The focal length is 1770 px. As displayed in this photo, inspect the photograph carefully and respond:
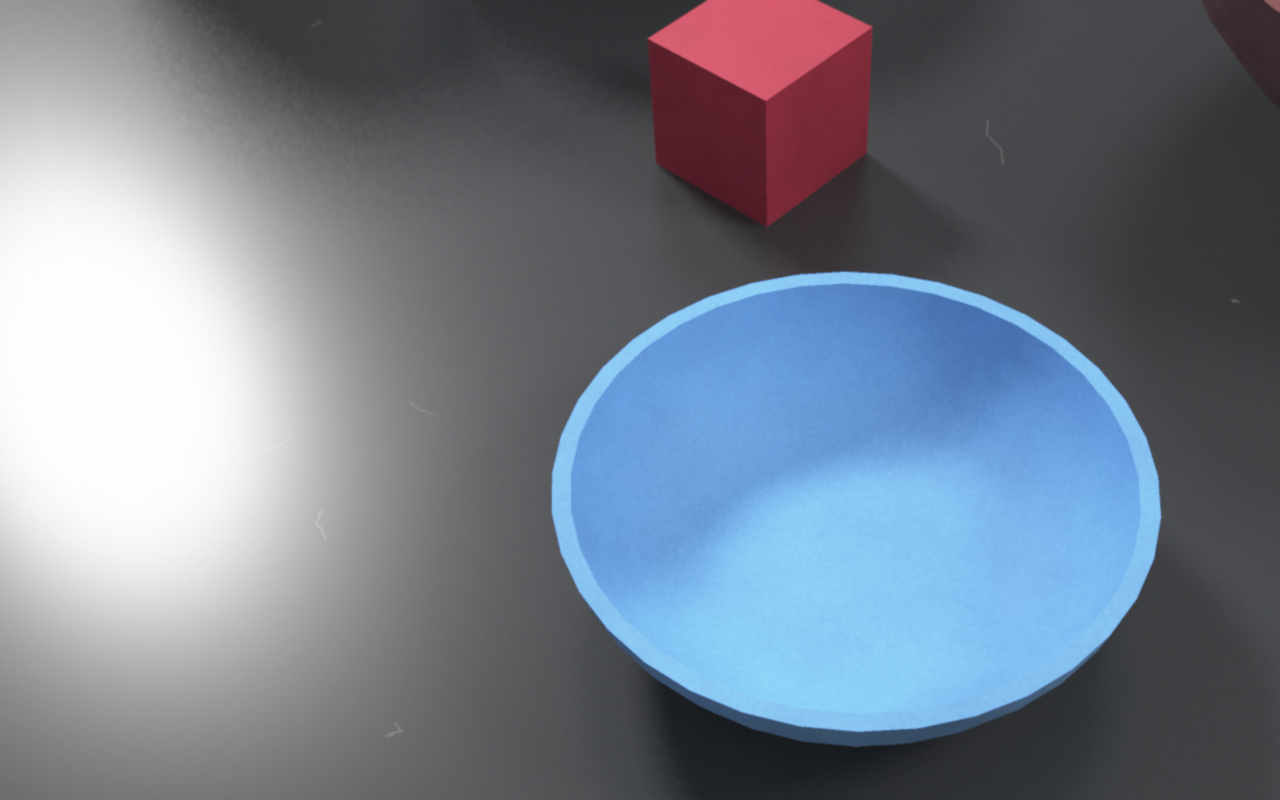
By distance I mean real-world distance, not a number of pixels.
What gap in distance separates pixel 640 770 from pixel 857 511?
61 mm

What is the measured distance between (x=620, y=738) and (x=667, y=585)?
27mm

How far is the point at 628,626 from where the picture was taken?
265 mm

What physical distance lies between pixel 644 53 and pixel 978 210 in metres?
0.092

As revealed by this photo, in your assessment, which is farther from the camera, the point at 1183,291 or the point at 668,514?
the point at 1183,291

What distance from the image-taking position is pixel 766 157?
0.351m

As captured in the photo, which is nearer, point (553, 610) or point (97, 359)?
point (553, 610)

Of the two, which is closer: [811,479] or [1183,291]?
[811,479]

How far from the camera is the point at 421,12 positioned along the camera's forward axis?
42.6cm

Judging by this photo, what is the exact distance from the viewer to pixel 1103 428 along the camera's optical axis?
0.291 meters

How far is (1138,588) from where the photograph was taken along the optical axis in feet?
0.866

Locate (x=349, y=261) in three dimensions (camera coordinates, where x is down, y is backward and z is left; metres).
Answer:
(-0.029, -0.364, 0.060)

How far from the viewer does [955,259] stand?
35.4cm

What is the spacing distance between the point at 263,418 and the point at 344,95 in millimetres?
101

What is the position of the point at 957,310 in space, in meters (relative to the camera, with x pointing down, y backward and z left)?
(-0.016, -0.310, -0.056)

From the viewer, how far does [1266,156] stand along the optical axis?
1.216 ft

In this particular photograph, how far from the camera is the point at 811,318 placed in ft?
1.040
